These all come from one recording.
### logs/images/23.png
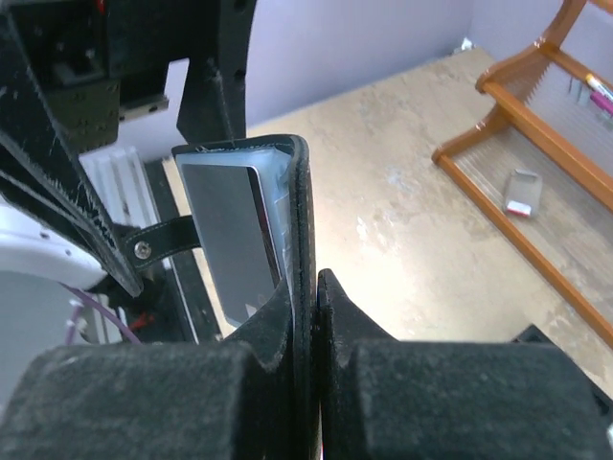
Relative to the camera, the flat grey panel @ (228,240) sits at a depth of 6.9 in.
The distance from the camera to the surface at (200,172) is 6.6 in.
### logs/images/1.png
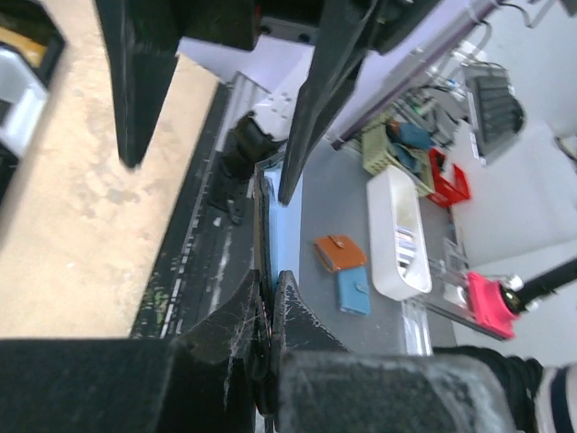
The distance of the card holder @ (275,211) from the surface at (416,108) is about 57.9 in.
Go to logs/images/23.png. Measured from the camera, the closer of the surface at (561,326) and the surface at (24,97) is the surface at (24,97).
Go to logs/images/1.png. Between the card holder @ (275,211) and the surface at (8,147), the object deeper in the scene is the surface at (8,147).
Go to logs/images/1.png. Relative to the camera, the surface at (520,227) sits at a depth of 101.4 in.
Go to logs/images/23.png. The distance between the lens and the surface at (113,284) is 17.3 in.
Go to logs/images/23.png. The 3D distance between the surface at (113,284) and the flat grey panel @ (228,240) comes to 13.1 in.
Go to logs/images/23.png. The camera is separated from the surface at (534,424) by 1.2 in.
